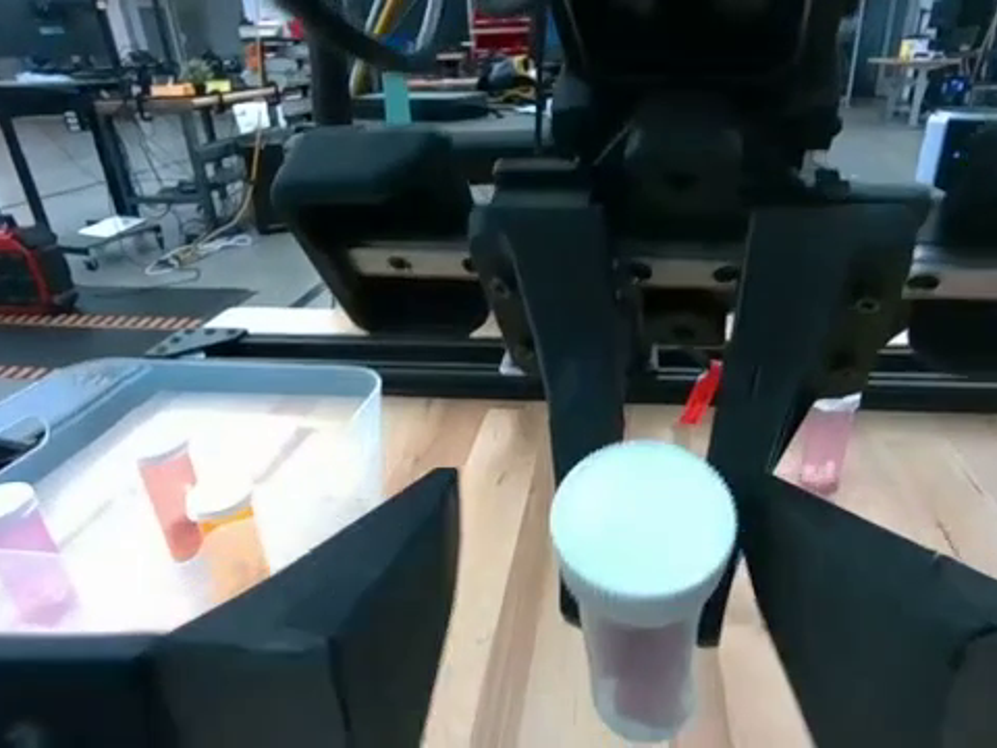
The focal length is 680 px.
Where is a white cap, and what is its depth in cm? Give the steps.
Pixel: (644, 522)
Edges: (551, 533), (736, 533)
Apparent size = 736 - 551 = 185 px
Real size ≈ 2.5 cm
Distance from the camera = focal length × real size / apparent size = 680 × 2.5 / 185 = 9.2 cm
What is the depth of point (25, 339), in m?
2.721
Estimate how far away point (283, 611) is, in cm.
6.2
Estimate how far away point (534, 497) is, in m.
0.389
